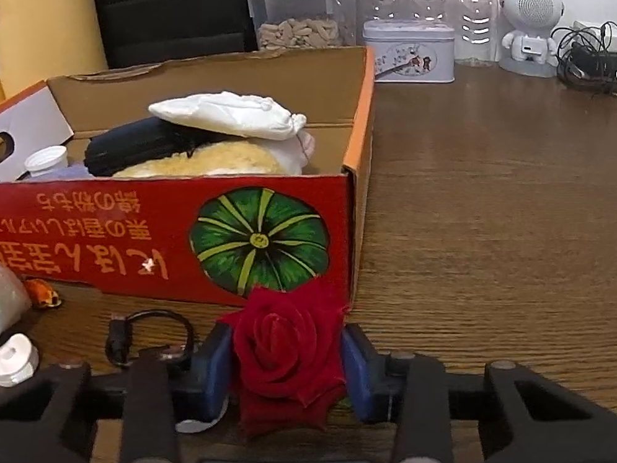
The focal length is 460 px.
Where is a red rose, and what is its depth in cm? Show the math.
Pixel: (284, 336)
Endpoints: (279, 291), (302, 424)
Span in the image = sqrt((302 - 279)^2 + (424 - 291)^2) = 135 px
Physical span ≈ 4.0 cm
Depth = focal length * physical span / span in the image = 460 * 4.0 / 135 = 13.6 cm
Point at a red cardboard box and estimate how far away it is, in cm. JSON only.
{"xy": [212, 238], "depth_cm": 18.8}
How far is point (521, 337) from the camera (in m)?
0.177
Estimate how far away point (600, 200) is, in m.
0.259
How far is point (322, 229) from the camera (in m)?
0.175
